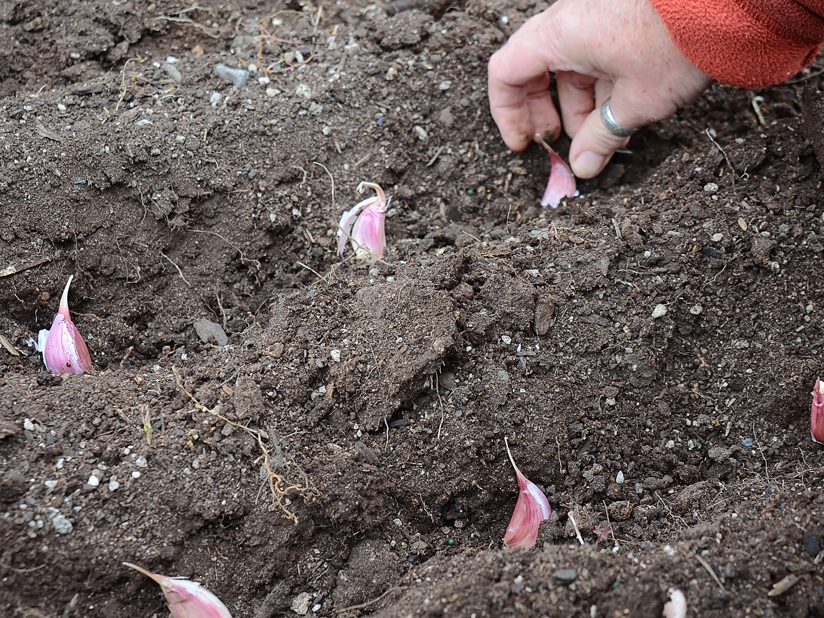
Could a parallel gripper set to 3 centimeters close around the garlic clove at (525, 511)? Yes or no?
Yes
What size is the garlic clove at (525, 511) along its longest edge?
close to 4.0 centimeters
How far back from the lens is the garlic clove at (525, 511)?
It's about 37.9 centimeters away.
